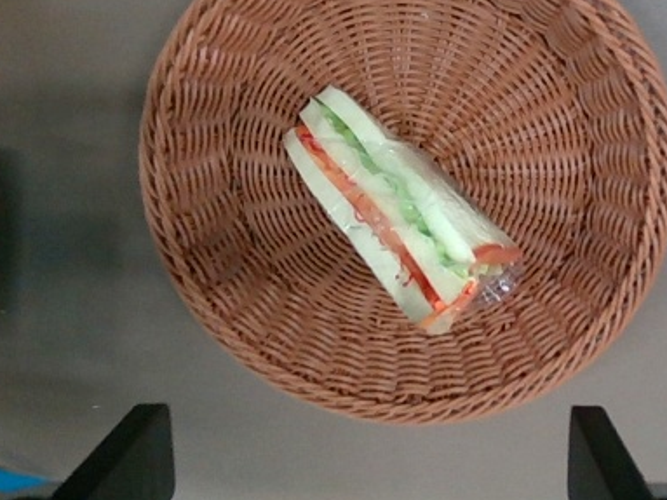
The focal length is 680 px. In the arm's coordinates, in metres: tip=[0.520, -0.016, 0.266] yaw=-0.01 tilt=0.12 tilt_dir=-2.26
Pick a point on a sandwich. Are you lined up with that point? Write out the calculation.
Sandwich: pixel (399, 209)
Where the gripper would land: (424, 223)
Offset right in the image ≈ -0.012 m
Offset up in the image ≈ 0.004 m
Image right, in the arm's axes = (cos(yaw), sin(yaw)) = (cos(-0.01), sin(-0.01)) = (1.000, -0.010)
Image up, in the arm's axes = (-sin(yaw), cos(yaw)) = (0.010, 1.000)
Move = offset right × image right + offset up × image up = -0.012 × (1.000, -0.010) + 0.004 × (0.010, 1.000) = (-0.012, 0.004) m
Target = tip + move = (0.520, -0.016) + (-0.012, 0.004) = (0.508, -0.012) m
Length of the move = √((-0.012)² + 0.004²) = 0.013 m
Lined up (within 0.02 m)? 0.013 < 0.02, so yes
